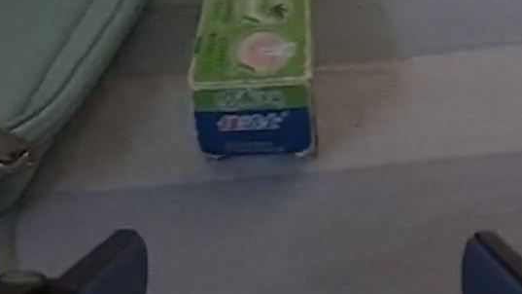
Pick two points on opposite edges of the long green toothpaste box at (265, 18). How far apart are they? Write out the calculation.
Actual span ≈ 4.1 cm
Edge pixels: (197, 21), (310, 17)
Span in the image = √((310 - 197)² + (21 - 17)²) = 113 px
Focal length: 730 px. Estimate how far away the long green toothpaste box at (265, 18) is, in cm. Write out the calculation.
Distance from the camera = focal length · actual span / span in the image = 730 · 4.1 / 113 = 26.5 cm
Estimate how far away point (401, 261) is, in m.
0.207
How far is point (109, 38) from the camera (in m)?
0.271
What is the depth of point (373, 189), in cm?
23.2
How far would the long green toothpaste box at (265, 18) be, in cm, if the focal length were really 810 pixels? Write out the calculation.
Distance from the camera = focal length · actual span / span in the image = 810 · 4.1 / 113 = 29.4 cm
